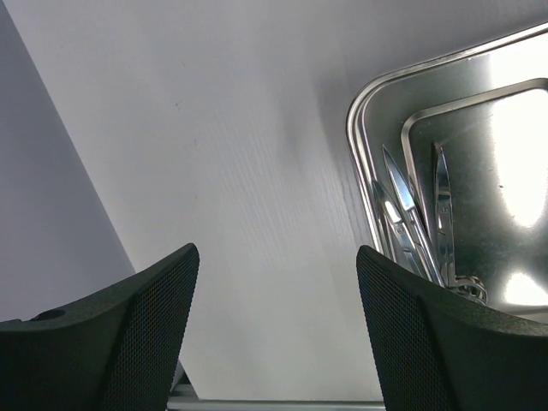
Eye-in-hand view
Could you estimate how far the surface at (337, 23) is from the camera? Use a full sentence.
From where the picture was taken, the surface at (337, 23) is about 213 millimetres away.
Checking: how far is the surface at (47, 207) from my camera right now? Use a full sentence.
The estimated depth of the surface at (47, 207) from the camera is 316 millimetres.
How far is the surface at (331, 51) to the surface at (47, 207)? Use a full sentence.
The 3D distance between the surface at (331, 51) and the surface at (47, 207) comes to 293 millimetres.
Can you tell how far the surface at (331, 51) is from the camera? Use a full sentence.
The scene depth at the surface at (331, 51) is 221 millimetres.
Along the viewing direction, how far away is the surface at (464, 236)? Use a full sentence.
Along the camera's viewing axis, the surface at (464, 236) is 245 millimetres out.
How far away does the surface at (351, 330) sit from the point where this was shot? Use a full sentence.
By my estimate, the surface at (351, 330) is 304 millimetres from the camera.
